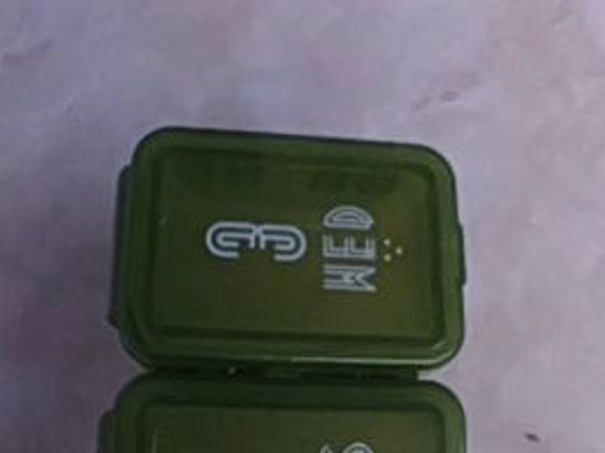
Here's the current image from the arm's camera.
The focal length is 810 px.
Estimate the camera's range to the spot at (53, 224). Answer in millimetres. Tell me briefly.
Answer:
The distance from the camera to the spot at (53, 224) is 152 mm.
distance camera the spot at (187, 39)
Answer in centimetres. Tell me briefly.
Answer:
The estimated depth of the spot at (187, 39) from the camera is 16.9 cm.
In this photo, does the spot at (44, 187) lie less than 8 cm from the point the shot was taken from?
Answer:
no
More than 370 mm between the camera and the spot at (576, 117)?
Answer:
no
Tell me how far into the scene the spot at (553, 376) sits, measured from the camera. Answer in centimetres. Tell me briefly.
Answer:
The spot at (553, 376) has a depth from the camera of 14.5 cm.
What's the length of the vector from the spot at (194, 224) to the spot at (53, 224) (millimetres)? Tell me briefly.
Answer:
The Euclidean distance from the spot at (194, 224) to the spot at (53, 224) measures 69 mm.
